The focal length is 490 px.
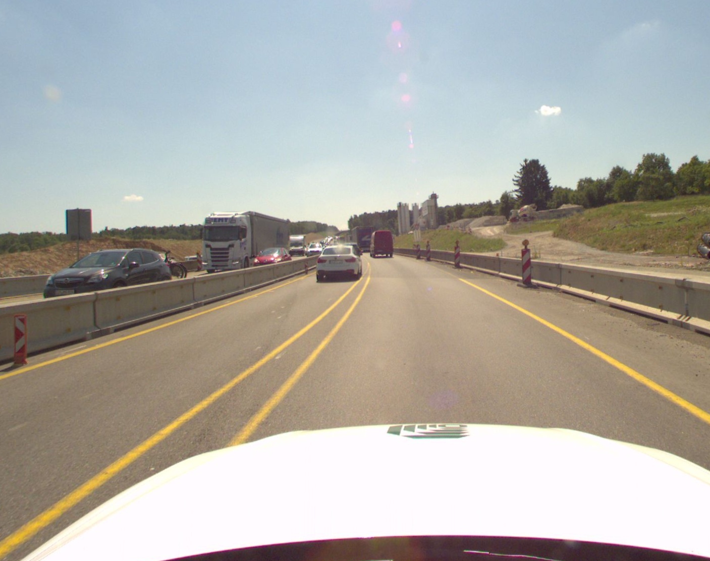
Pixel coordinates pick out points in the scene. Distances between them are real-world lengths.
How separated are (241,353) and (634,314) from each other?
7076 millimetres

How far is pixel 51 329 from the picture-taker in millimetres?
8674

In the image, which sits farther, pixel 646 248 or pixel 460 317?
pixel 646 248

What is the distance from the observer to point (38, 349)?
8151 mm

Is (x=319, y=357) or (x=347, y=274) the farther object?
(x=347, y=274)

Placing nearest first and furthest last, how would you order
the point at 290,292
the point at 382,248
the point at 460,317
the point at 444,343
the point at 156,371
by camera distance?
the point at 156,371 → the point at 444,343 → the point at 460,317 → the point at 290,292 → the point at 382,248

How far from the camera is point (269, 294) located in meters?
16.5

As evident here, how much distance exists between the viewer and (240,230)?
33.0 metres

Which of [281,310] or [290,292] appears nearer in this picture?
[281,310]

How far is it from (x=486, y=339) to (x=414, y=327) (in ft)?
5.43

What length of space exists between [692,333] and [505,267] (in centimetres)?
1179

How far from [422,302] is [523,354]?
618 centimetres

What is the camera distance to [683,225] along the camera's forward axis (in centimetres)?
3616

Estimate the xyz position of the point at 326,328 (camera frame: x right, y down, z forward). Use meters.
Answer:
(-0.46, 0.84, 9.24)

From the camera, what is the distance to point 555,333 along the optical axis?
7.51 m

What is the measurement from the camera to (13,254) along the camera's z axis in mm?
87910

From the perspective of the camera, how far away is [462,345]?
7073 mm

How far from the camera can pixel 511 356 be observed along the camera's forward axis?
6.22m

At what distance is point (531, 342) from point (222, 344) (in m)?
4.84

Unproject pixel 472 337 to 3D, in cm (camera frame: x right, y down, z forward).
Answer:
(189, 89, 770)

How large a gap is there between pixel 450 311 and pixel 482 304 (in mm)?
1175

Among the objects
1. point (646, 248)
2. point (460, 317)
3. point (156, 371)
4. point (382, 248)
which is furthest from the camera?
point (382, 248)

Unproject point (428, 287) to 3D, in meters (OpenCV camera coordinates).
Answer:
(2.51, 0.24, 16.21)
